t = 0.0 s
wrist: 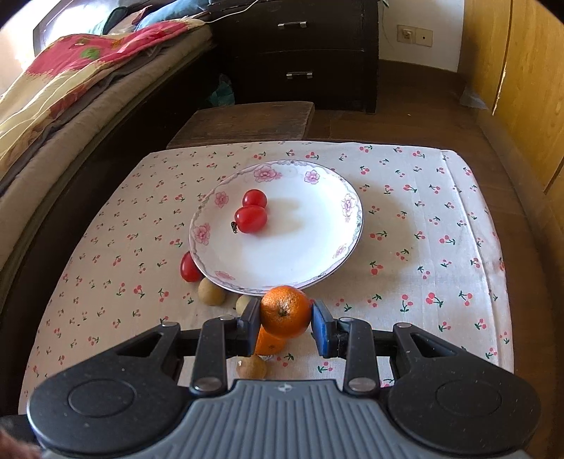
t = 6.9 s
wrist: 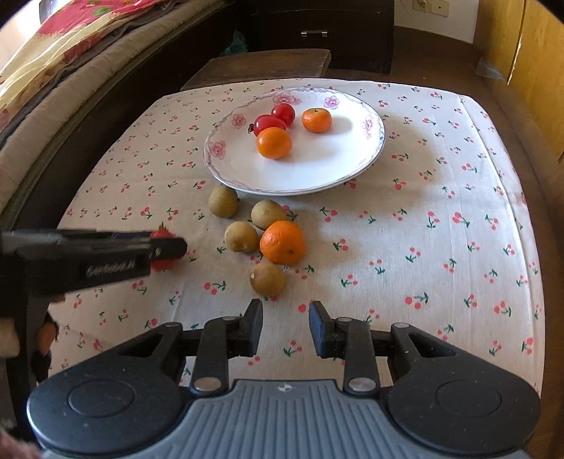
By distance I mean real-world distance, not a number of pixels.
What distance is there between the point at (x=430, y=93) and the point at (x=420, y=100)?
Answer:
~30 mm
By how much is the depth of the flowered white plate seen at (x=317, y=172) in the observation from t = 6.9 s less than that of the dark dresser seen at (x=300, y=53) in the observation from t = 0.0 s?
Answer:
472 mm
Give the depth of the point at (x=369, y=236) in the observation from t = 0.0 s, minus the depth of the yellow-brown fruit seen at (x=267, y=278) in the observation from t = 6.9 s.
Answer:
88 mm
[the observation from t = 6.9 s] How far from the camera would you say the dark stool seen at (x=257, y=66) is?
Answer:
~414 mm
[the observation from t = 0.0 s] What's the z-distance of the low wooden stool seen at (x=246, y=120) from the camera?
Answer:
~467 mm
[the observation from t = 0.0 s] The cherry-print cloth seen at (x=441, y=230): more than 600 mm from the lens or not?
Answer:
No
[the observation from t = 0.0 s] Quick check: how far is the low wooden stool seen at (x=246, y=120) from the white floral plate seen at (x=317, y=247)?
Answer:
~332 mm
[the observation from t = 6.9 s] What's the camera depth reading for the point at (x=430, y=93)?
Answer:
~295 mm
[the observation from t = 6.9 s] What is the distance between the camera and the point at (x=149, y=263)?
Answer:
~145 mm
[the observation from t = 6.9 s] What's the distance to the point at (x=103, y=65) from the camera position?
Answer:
~315 mm
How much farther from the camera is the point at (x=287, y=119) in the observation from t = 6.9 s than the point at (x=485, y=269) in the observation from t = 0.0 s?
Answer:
58 mm
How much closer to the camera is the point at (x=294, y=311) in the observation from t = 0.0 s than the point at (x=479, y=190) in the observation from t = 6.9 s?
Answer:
74 mm
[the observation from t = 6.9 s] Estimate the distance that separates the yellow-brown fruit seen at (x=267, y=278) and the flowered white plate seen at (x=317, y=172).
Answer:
~118 mm
